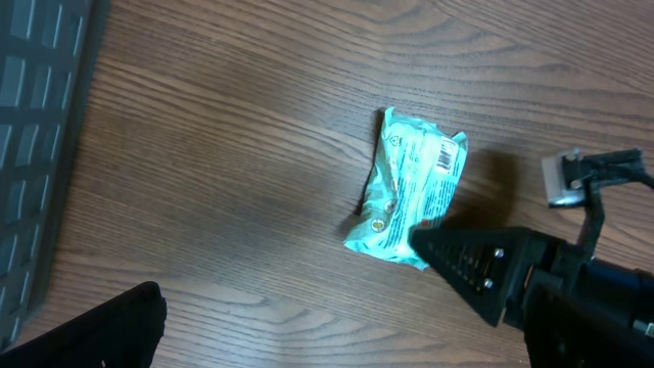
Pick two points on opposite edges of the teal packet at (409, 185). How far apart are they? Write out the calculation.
True size ≈ 12.0 cm
Edge pixels: (386, 260), (429, 122)
Apparent size = √((429 − 386)² + (260 − 122)²) = 145 px
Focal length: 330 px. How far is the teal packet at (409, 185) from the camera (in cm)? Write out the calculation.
Distance from the camera = focal length × true size ÷ apparent size = 330 × 12.0 ÷ 145 = 27.3 cm
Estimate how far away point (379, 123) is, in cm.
28.8
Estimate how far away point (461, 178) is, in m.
0.301
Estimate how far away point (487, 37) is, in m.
0.285
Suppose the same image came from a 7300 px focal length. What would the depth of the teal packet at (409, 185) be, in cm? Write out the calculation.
Distance from the camera = focal length × true size ÷ apparent size = 7300 × 12.0 ÷ 145 = 604.1 cm
